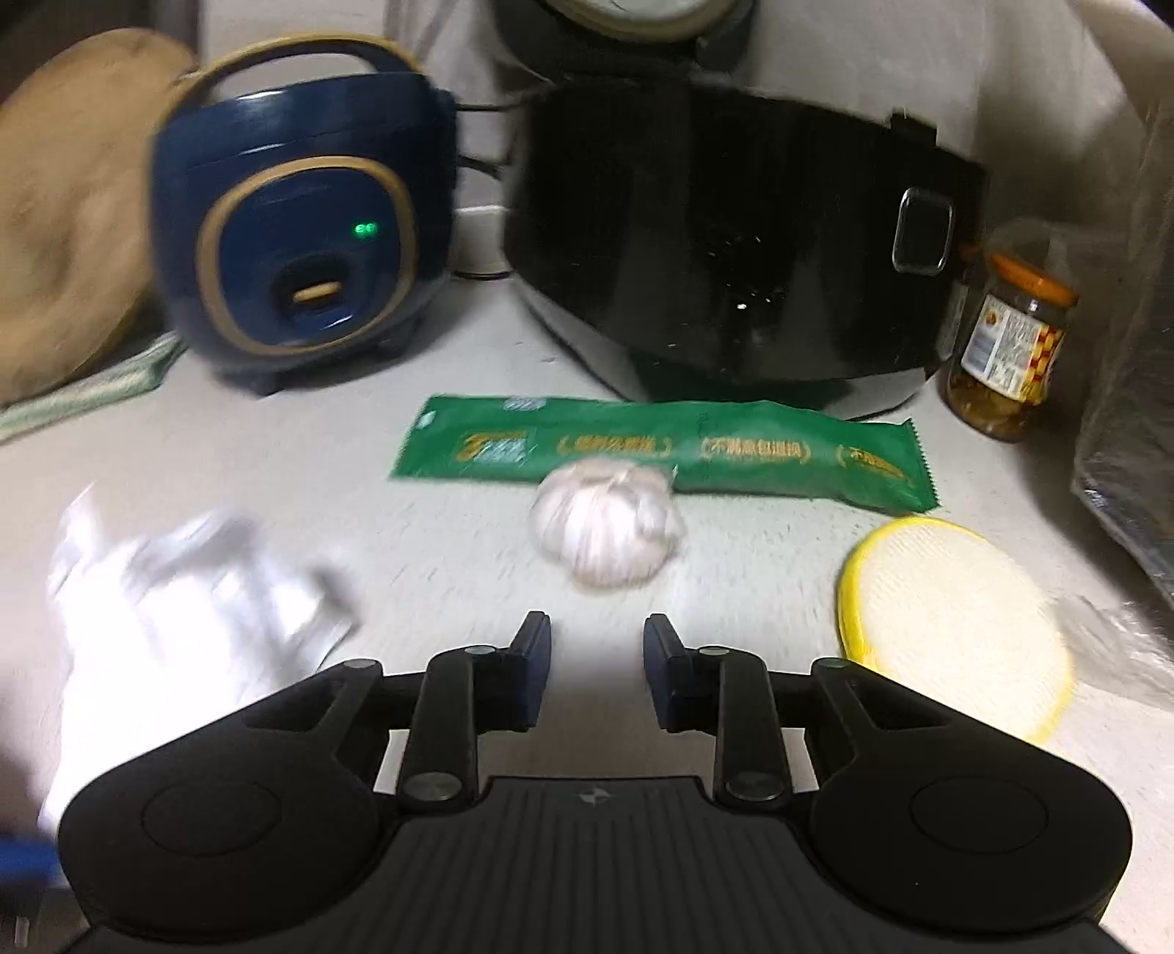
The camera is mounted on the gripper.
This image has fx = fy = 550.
* **the garlic bulb at pixel <604, 521> observed depth:** 181 millimeters
* **farther item, the black appliance at pixel <734, 257> vs the jar at pixel <1015, 352>:** the jar
* **the garlic bulb at pixel <604, 521> width estimate:** 50 millimeters
